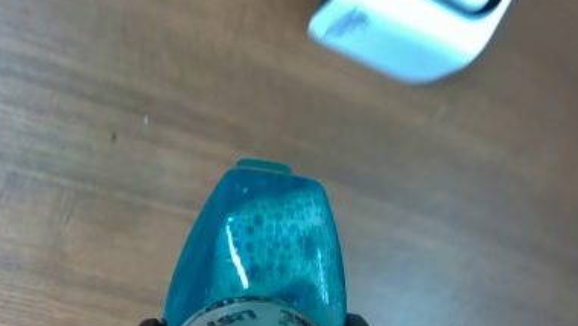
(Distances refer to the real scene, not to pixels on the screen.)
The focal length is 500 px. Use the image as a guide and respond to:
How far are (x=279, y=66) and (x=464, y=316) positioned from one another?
0.220m

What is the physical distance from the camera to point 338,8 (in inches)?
10.39

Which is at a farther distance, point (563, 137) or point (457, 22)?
point (563, 137)

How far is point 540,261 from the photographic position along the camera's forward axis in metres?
0.381

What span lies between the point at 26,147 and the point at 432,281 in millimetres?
273

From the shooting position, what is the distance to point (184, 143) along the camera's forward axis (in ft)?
0.936

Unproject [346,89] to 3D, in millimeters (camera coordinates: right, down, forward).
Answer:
(36, -47, 320)

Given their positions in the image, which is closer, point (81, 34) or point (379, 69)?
point (81, 34)

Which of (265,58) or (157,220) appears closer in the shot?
(157,220)

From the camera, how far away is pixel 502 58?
1.191 ft

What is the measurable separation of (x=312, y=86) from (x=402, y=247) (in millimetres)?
125

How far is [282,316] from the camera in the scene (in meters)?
0.082

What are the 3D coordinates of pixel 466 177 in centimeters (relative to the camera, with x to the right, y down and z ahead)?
(12.4, 1.0, 35.5)

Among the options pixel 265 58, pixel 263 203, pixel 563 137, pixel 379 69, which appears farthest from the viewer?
pixel 563 137

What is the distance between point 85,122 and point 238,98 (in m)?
0.088

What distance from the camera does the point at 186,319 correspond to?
90mm

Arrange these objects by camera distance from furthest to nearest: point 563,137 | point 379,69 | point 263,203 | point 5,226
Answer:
point 563,137, point 379,69, point 5,226, point 263,203

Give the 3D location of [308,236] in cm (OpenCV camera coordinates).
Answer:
(0.4, 1.5, 9.9)

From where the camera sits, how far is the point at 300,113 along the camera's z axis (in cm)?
31.0

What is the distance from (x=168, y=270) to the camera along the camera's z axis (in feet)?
0.930

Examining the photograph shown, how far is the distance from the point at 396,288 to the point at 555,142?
0.168 metres

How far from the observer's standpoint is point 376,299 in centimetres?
33.2

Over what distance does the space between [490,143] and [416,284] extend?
0.113m
